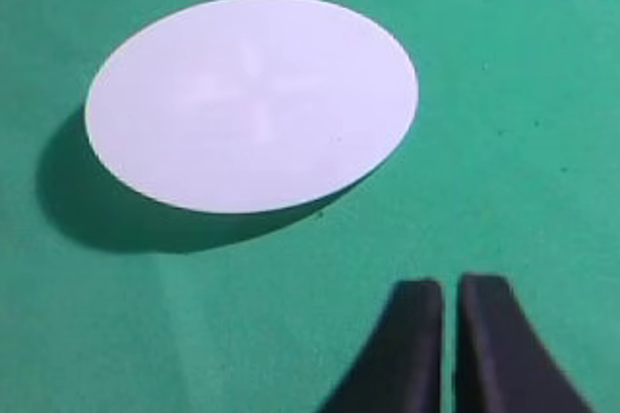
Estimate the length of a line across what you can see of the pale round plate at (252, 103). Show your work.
Actual size ≈ 12.0 cm
Opposite edges: (86, 103), (417, 103)
Size in pixels = 417 − 86 = 331 px
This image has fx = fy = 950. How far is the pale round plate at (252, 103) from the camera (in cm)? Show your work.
Distance from the camera = focal length × actual size / size in pixels = 950 × 12.0 / 331 = 34.4 cm
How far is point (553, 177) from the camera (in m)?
0.312
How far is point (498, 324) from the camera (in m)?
0.102
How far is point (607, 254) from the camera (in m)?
0.285
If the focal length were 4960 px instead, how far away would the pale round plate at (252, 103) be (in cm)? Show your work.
Distance from the camera = focal length × actual size / size in pixels = 4960 × 12.0 / 331 = 179.8 cm
